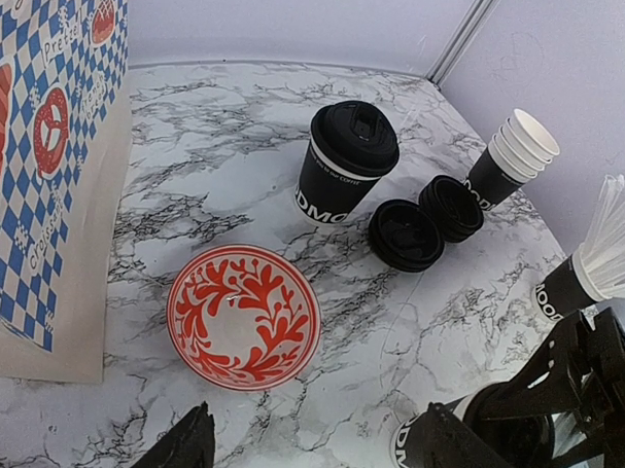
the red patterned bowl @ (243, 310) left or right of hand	left
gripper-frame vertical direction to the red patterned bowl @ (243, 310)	down
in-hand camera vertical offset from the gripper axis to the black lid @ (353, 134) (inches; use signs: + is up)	2
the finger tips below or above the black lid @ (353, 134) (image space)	below
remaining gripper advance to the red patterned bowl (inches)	7
